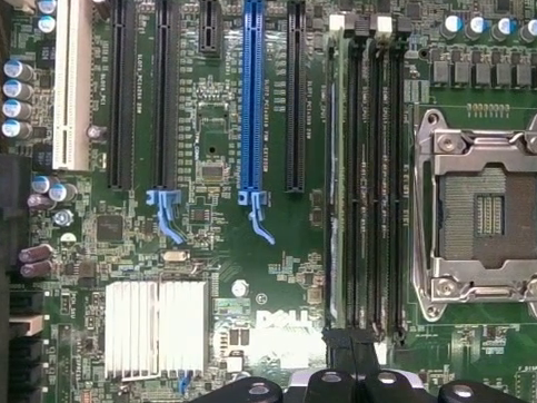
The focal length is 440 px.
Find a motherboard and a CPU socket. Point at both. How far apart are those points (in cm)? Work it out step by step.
Motherboard: at (377, 120), depth ≈ 21.3 cm
CPU socket: at (493, 239), depth ≈ 21.4 cm
Offset in the image plane ≈ 8.1 cm
Depth offset = 21.4 - 21.3 = 0.1 cm
Total distance = sqrt(offset in the image plane^2 + depth offset^2) = sqrt(8.1^2 + 0.1^2) = 8.1 cm
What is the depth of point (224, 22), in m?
0.21
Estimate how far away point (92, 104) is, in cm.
20.6
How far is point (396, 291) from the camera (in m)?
0.21
